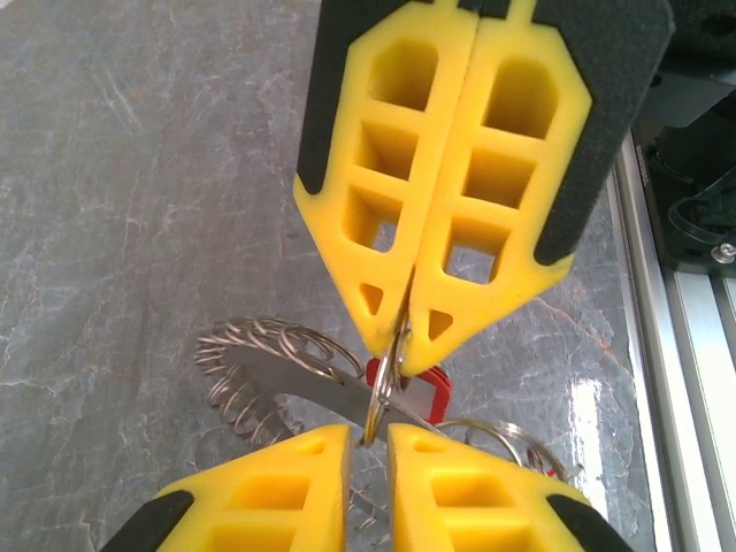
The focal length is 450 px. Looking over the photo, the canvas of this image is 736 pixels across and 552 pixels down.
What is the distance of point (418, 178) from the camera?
0.249ft

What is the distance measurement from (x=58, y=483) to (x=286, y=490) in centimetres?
24.4

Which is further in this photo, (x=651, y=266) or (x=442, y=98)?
(x=651, y=266)

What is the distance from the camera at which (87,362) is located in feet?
0.932

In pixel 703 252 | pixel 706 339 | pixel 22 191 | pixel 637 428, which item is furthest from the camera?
pixel 22 191

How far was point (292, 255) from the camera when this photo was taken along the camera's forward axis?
32.4cm

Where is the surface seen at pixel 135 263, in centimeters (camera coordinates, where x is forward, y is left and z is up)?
(32.7, 16.5, 1.0)

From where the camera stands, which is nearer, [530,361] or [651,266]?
[530,361]

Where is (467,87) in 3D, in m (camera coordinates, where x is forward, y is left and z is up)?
(0.070, -0.016, 0.030)

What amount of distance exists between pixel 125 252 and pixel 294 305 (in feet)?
0.458

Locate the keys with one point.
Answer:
(436, 392)

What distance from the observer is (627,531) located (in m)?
0.219

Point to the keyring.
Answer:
(299,385)

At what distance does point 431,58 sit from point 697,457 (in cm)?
26.9

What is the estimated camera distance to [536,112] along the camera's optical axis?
0.244 feet

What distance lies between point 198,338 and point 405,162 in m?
0.242

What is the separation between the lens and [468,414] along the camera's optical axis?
0.255 m

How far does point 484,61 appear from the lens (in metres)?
0.069

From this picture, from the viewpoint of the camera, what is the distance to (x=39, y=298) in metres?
0.314
